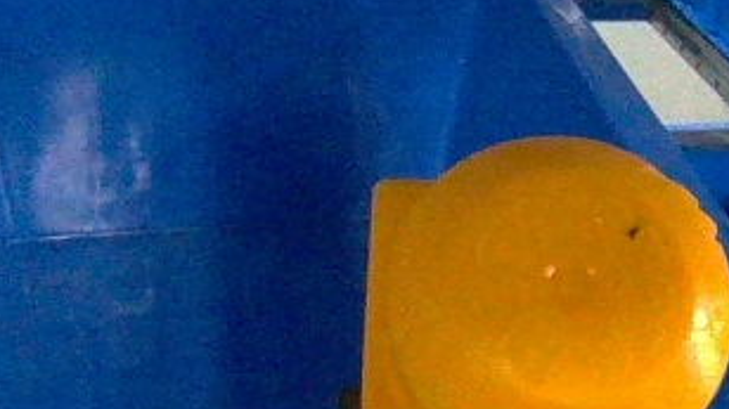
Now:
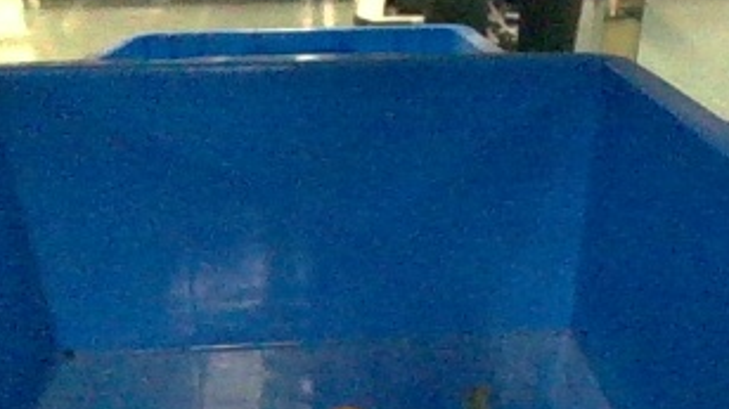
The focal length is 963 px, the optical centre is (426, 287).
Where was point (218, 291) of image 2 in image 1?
[38, 180]
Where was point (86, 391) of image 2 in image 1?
out of view
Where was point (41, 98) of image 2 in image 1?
out of view
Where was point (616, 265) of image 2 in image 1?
hidden
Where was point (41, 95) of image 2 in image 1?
out of view
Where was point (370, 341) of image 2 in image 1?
[219, 231]
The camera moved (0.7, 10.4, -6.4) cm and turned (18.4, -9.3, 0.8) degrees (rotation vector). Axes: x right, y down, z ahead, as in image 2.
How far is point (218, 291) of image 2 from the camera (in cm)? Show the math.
Same point in image 1: (38, 180)
Lens distortion: small
Corrected for the turn = (38, 180) rotated by (-18.4, 9.3, -0.8) degrees = (207, 495)
Parallax in y = 495 - 291 = 204 px
Pixels from centre = 495 - 287 = 208 px
Depth = (focal length * move down - pixels from centre * move ahead) / parallax = (963 * 10.4 - 208 * (-6.4)) / 204 = (10015.2 - (-1331.2)) / 204 = 11346.4 / 204 = 55.6 cm
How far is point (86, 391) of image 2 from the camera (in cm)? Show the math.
Same point in image 1: out of view, so can't triangulate
Estimated depth ~ 52.1 cm
